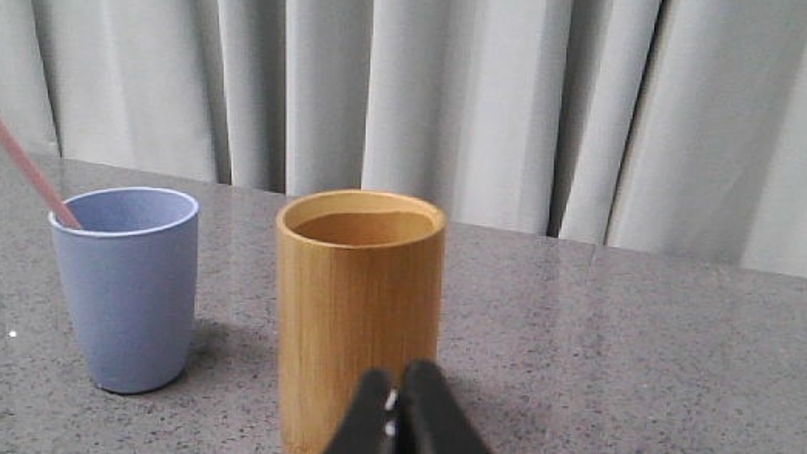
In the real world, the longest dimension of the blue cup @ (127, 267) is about 5 in.
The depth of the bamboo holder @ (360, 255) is 13 in.
